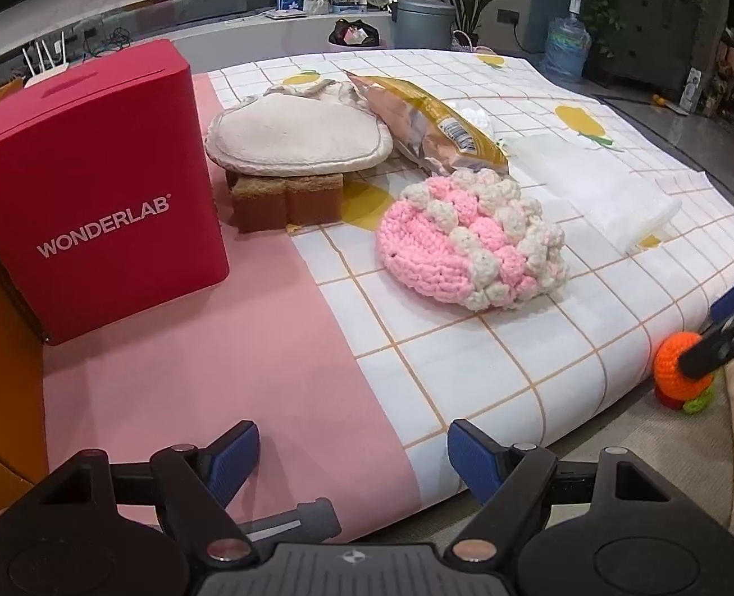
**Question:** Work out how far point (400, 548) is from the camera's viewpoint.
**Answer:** About 5.8 cm from the camera.

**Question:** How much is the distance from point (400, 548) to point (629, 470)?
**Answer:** Around 5.6 cm, point to point.

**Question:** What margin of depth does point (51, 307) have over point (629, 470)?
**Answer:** Something like 9.5 cm.

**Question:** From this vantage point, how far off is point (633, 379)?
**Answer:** Approximately 20.8 cm.

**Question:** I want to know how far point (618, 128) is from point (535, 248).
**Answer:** Somewhere around 41.7 cm.

